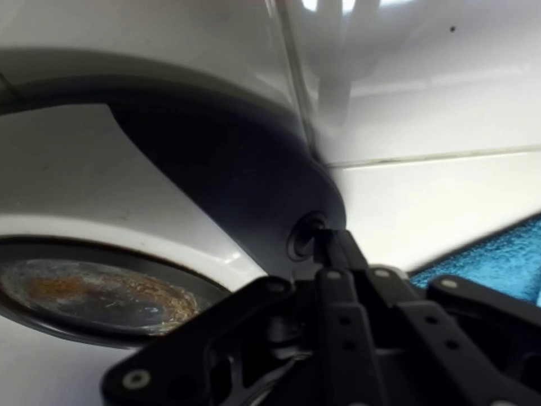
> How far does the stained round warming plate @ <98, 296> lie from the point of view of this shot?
About 207 mm
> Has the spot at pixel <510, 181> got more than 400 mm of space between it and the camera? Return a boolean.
False
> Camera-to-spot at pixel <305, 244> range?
About 170 mm
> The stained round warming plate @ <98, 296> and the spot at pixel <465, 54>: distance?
About 191 mm
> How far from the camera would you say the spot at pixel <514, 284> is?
About 241 mm
